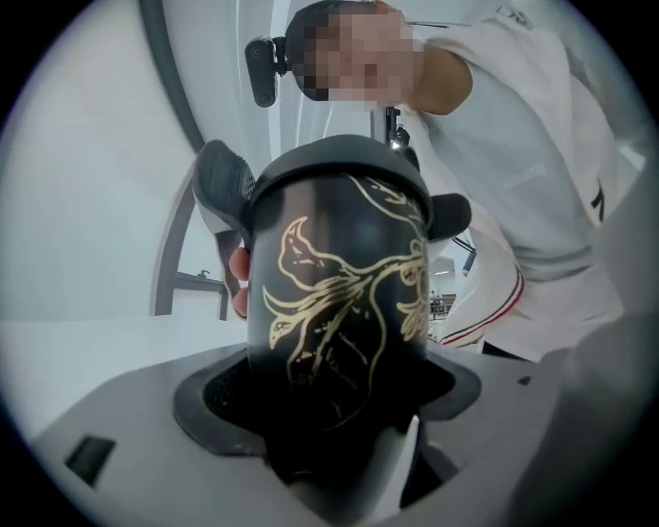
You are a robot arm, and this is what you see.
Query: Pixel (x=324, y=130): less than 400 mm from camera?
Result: nope
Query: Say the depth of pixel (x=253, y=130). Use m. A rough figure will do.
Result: about 0.86 m
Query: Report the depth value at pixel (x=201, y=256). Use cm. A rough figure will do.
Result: about 105 cm
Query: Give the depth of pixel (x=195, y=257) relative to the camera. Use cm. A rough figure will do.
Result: about 96 cm
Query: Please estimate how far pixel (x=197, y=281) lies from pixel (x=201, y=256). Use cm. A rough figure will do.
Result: about 21 cm
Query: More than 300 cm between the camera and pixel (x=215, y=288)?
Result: nope
